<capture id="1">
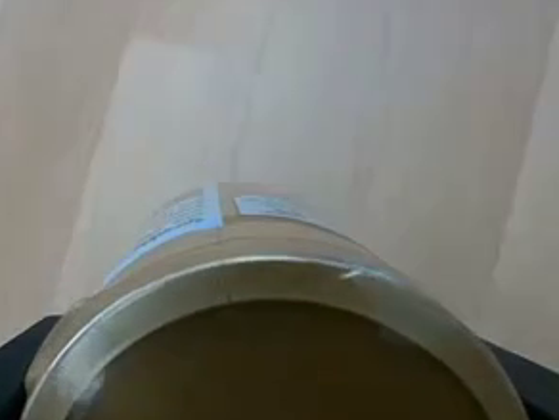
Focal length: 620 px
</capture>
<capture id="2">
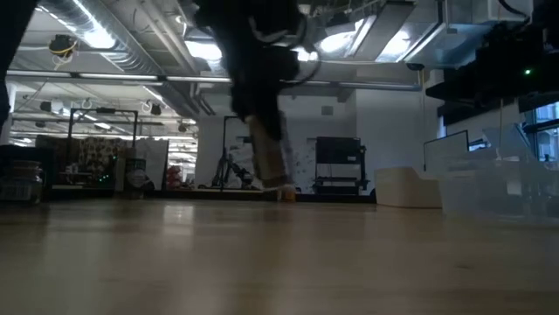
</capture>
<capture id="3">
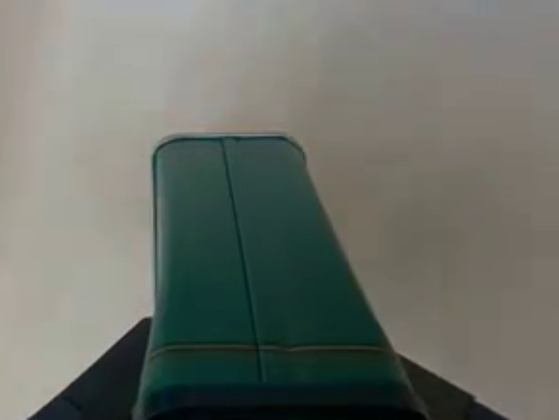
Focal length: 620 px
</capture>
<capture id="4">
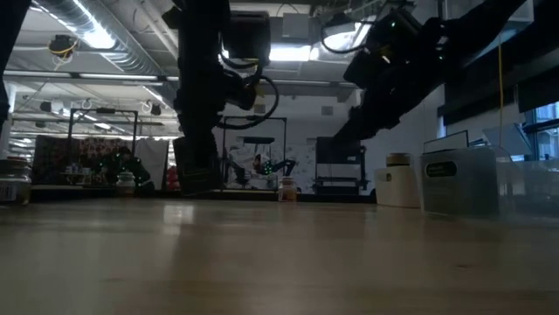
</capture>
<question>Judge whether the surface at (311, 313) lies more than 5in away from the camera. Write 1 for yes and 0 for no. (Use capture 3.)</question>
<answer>0</answer>
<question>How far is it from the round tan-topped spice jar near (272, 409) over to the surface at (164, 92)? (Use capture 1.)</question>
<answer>About 6.3in apart.</answer>
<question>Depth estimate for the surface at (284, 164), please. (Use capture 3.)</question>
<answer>4.9in.</answer>
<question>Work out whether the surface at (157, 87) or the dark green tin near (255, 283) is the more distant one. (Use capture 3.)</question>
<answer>I'd go with the surface at (157, 87).</answer>
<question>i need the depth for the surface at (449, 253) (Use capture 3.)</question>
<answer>6.6in.</answer>
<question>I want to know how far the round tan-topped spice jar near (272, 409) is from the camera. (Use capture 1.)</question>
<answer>It's about 2.8in away.</answer>
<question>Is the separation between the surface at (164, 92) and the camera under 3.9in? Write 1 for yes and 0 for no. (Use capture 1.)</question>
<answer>0</answer>
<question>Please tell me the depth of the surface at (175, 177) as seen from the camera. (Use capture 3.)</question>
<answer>The surface at (175, 177) sits about 4.5in away.</answer>
